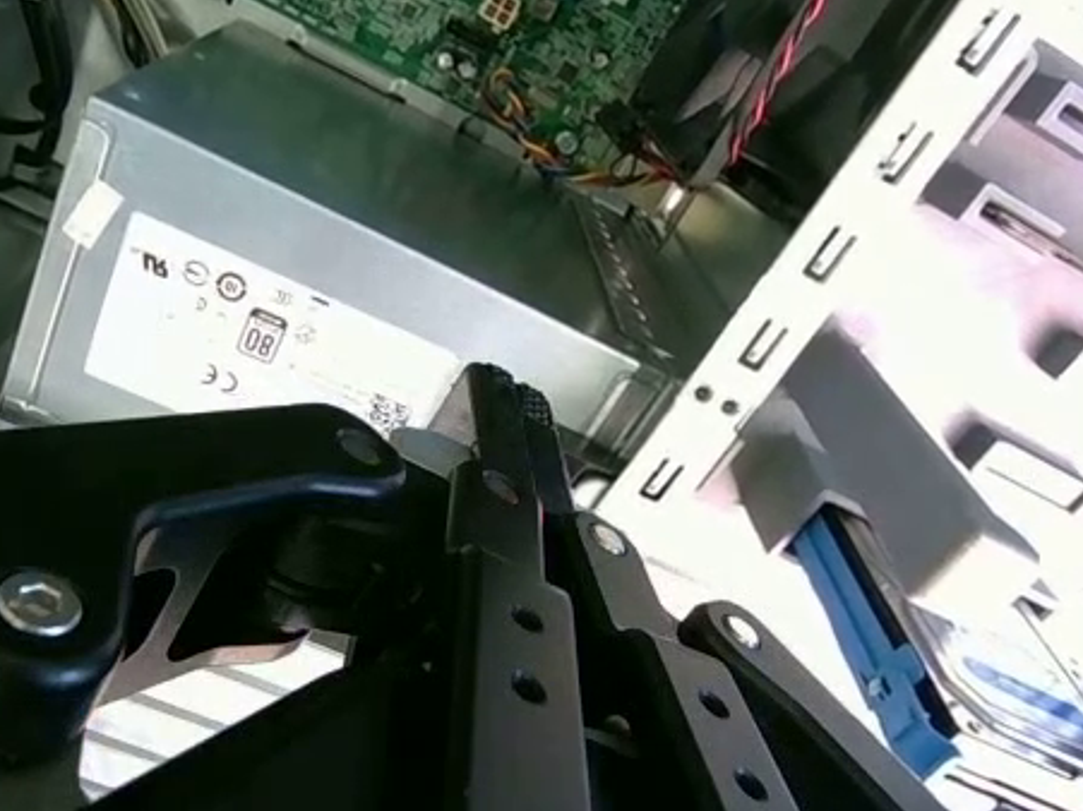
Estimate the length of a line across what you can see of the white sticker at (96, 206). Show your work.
Real size ~ 1.4 cm
Endpoints: (75, 239), (110, 187)
Apparent size = sqrt((110 - 75)**2 + (239 - 187)**2) = 63 px
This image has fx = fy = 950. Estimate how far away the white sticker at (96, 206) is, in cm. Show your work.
Depth = focal length * real size / apparent size = 950 * 1.4 / 63 = 21.1 cm
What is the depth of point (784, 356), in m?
0.198
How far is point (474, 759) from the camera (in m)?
0.071
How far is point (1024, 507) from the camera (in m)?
0.410
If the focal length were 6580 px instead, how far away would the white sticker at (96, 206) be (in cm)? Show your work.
Depth = focal length * real size / apparent size = 6580 * 1.4 / 63 = 146.2 cm
